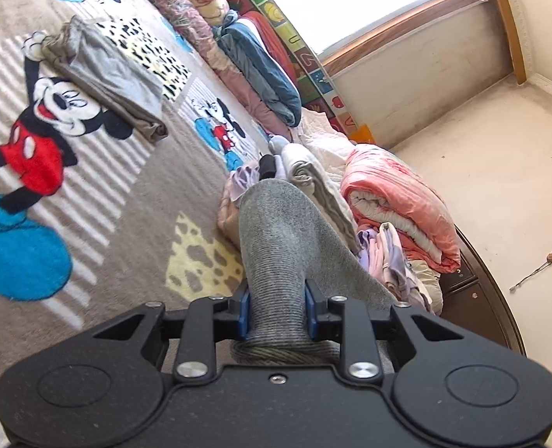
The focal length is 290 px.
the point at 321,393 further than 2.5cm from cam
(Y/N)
Y
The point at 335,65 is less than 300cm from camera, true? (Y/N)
Y
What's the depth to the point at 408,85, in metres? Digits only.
1.676
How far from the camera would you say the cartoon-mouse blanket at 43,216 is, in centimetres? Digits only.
19.9
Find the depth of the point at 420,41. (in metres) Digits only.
1.453
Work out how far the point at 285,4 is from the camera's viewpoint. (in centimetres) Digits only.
135.5
